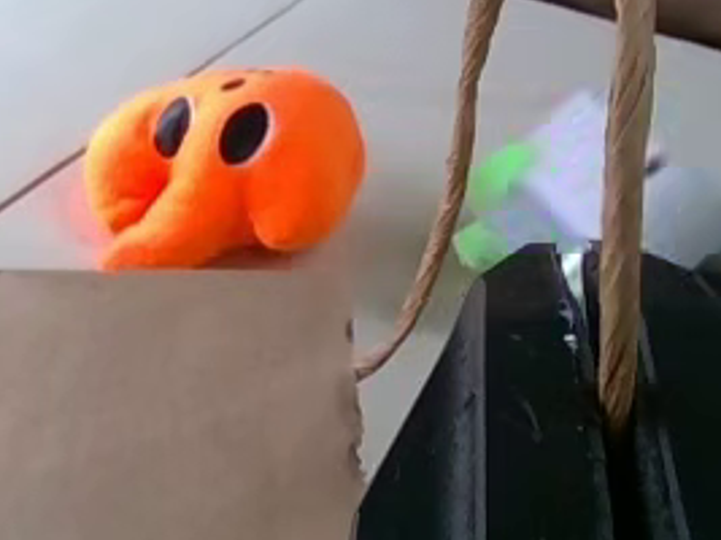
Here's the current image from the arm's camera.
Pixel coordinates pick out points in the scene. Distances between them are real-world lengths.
straight-line distance point (379, 538) to point (284, 28) = 48 cm
point (31, 241) distance to camera = 34 cm
nearer to lens (point (303, 171) / point (471, 346)) = point (471, 346)
farther from camera (point (36, 203) vs point (600, 430)) = point (36, 203)
